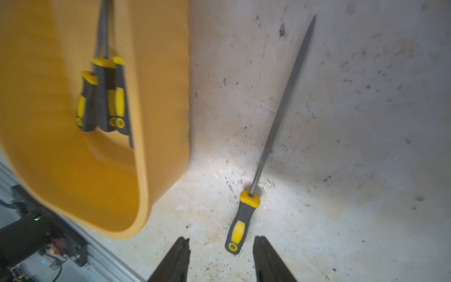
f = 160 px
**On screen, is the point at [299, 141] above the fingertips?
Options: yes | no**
yes

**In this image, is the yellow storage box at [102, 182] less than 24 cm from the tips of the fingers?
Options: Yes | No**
Yes

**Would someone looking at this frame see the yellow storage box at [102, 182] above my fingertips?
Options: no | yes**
yes

